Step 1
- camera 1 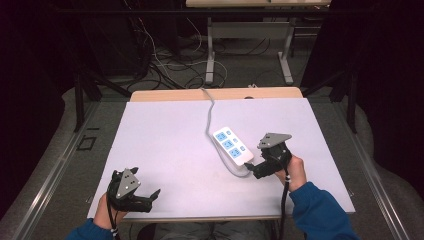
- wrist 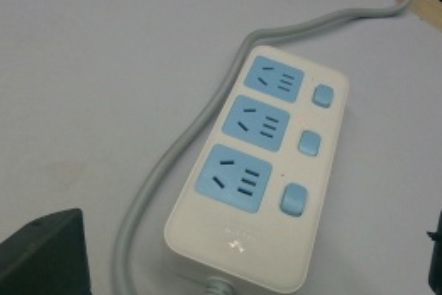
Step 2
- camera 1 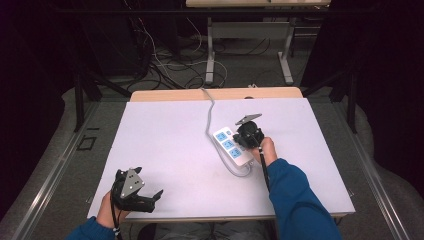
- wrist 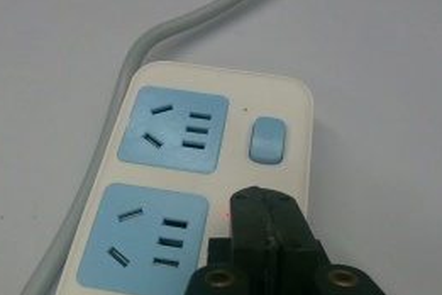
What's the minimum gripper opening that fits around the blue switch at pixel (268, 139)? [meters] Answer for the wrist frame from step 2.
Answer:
roughly 0.011 metres
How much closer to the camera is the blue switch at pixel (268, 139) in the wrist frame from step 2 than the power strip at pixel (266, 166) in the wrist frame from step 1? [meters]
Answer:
0.073 metres
